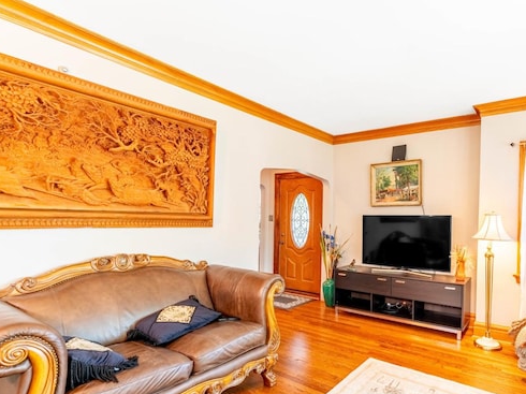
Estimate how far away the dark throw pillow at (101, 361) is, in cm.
167.8
